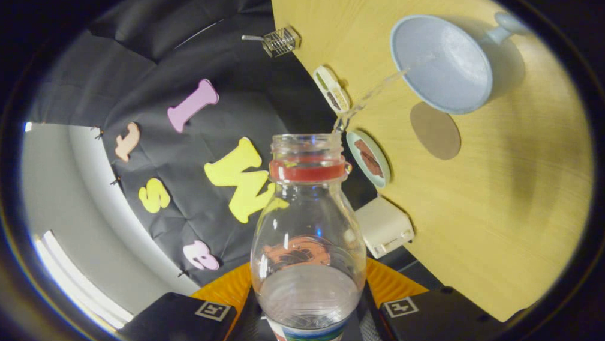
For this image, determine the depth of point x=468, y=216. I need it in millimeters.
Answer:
Approx. 221 mm.
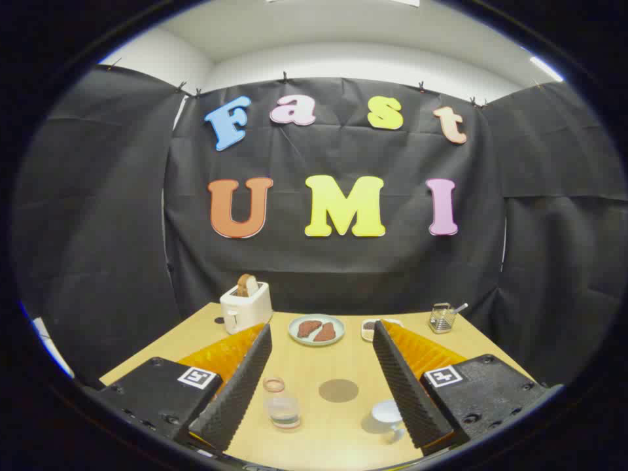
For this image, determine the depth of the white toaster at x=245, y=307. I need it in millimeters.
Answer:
Approx. 610 mm.
